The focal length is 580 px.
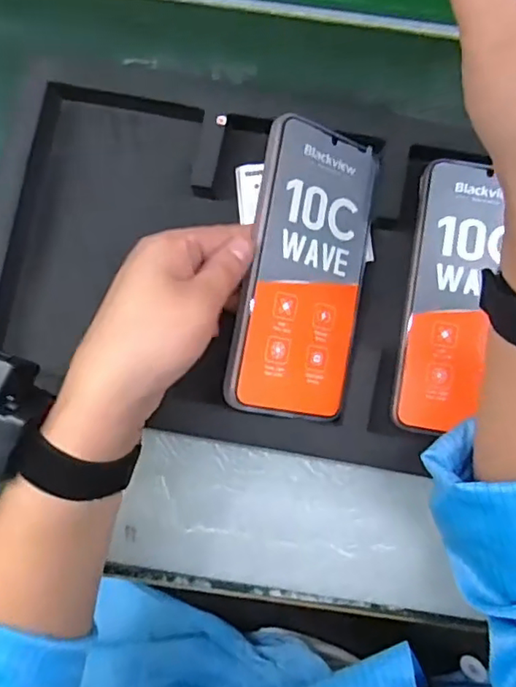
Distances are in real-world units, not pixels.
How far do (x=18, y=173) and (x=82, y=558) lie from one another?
22.7 centimetres

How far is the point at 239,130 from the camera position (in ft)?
1.207

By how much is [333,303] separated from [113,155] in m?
0.175

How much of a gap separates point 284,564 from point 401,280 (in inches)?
7.56

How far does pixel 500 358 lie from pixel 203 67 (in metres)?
0.285

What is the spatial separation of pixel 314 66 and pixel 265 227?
0.504 ft

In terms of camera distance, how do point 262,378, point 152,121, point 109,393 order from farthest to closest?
point 152,121, point 262,378, point 109,393

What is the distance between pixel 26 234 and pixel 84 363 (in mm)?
148

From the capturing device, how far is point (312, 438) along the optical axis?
0.346 meters

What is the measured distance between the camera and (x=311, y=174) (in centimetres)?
33.9

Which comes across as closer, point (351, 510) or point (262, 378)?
point (262, 378)

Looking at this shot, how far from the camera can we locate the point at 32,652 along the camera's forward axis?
27.9 cm

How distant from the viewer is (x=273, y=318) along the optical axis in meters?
0.329

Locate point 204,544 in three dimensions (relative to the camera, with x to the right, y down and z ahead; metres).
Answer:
(-0.033, 0.124, 0.375)

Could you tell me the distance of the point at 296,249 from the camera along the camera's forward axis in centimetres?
33.5

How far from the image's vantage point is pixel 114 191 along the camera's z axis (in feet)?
1.243

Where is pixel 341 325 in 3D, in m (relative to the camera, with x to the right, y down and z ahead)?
(0.051, -0.011, 0.355)

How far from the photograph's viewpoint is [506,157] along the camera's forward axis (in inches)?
8.14

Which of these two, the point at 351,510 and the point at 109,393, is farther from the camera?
the point at 351,510

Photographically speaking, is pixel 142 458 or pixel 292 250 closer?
pixel 292 250

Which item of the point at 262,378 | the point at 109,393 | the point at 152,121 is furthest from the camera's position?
the point at 152,121

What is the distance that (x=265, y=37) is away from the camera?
40.8 cm

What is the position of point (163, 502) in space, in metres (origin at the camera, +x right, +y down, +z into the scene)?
(-0.059, 0.098, 0.376)
